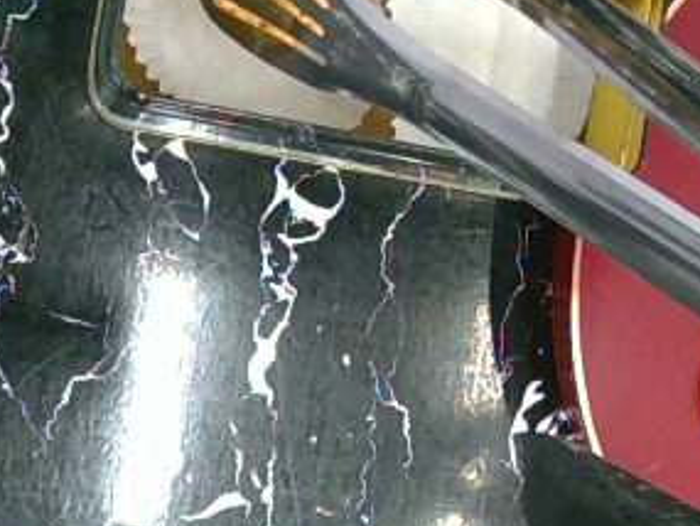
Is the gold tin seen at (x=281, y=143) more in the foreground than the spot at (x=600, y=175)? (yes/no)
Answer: no
